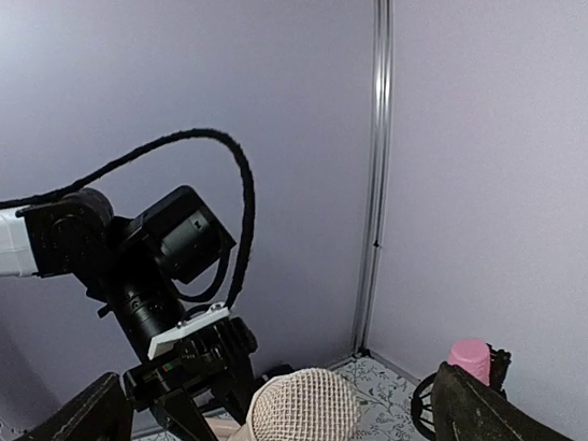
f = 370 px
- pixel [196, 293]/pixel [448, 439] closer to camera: Pixel [448, 439]
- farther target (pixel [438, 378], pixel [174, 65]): Pixel [174, 65]
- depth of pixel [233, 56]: 57.3 cm
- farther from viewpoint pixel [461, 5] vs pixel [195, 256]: Pixel [461, 5]
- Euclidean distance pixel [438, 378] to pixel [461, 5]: 72.9 cm
